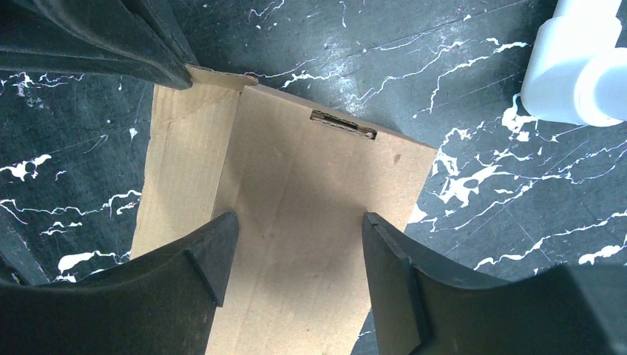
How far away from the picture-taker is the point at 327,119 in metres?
0.14

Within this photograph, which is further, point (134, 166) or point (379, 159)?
point (134, 166)

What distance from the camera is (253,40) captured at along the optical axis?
6.89 inches

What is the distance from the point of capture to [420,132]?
0.631 feet

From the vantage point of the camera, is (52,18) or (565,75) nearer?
(52,18)

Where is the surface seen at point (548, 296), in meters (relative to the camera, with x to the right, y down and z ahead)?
(0.028, 0.014, 0.038)

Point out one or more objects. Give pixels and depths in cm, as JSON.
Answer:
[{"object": "flat brown cardboard paper box", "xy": [318, 178], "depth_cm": 14.6}]

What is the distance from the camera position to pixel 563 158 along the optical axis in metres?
0.20

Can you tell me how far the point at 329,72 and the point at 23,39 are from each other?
0.13 meters

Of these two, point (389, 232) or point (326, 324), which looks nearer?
point (389, 232)

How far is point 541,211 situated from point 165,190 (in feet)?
0.79

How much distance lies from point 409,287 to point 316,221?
0.08m

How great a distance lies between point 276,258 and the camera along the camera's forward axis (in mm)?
156

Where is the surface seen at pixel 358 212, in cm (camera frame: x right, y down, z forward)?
(2.1, 1.5, 15.1)

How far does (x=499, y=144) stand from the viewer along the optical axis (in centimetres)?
19.6

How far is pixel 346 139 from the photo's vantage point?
140 mm

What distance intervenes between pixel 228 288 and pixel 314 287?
0.140 feet

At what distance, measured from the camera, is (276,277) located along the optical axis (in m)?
0.16
